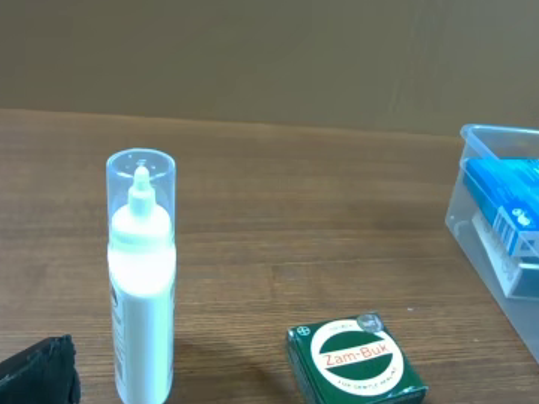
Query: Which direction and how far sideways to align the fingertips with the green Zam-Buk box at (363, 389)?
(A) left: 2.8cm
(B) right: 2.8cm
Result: B
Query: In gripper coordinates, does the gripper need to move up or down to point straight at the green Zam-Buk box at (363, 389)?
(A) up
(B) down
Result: B
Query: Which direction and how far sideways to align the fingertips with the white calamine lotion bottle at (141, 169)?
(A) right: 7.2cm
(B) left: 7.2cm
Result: B
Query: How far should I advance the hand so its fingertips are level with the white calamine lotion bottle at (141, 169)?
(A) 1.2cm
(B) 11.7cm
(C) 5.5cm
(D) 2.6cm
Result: B
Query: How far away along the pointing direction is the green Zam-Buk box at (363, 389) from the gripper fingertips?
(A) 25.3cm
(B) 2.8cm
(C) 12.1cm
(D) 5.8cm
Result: C
